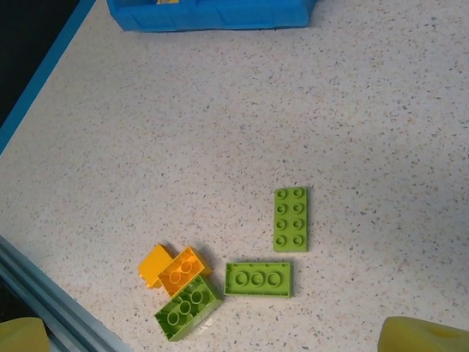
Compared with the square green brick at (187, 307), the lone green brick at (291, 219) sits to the right in the photo.
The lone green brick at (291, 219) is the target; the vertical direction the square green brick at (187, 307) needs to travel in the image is up.
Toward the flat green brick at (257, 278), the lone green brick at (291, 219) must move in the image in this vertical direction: down.
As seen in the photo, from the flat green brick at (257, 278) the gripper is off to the left.
